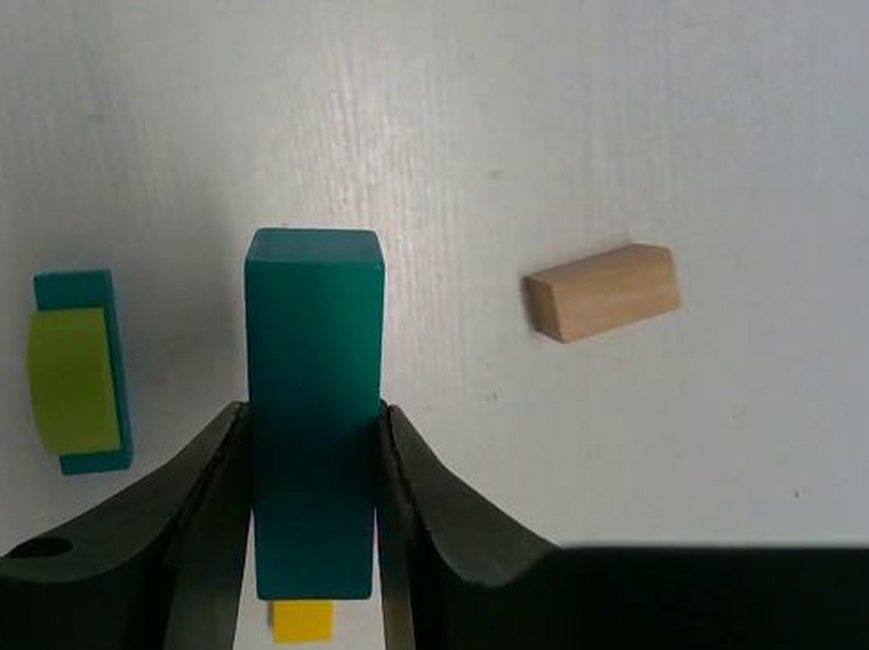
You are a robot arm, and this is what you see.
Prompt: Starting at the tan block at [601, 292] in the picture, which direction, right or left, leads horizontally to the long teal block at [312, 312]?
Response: left

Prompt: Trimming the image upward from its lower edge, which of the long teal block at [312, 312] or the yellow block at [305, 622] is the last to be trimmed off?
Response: the long teal block

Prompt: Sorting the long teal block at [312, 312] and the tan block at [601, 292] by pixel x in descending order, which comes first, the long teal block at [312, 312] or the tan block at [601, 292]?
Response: the tan block

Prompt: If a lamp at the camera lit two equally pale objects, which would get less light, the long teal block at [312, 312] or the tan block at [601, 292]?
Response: the tan block

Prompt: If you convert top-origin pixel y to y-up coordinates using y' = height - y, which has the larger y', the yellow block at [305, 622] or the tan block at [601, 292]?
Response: the tan block

